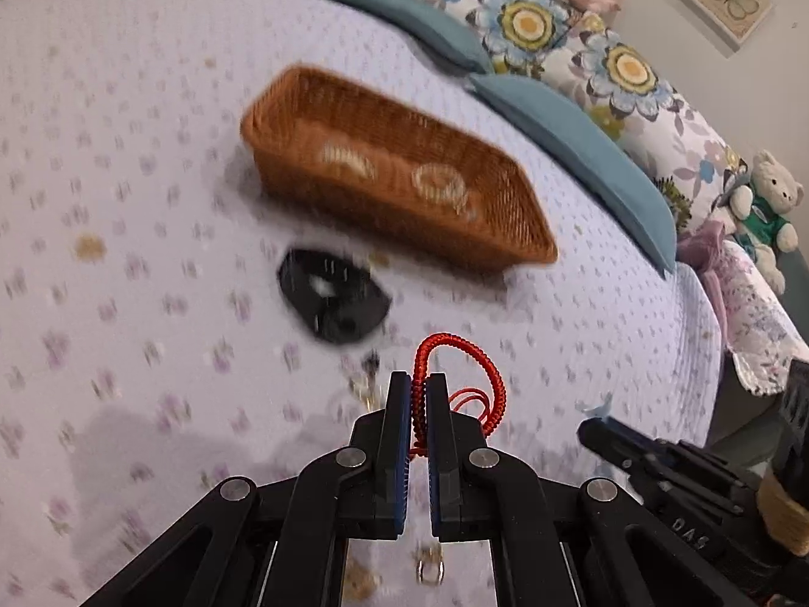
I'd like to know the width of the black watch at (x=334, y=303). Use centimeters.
7.0 centimeters.
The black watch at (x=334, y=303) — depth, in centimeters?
20.1 centimeters.
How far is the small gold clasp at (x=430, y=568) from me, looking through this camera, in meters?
0.150 meters.
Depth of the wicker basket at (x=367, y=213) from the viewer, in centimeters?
28.7 centimeters.
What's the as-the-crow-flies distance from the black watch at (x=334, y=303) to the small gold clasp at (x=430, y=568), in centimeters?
15.1 centimeters.
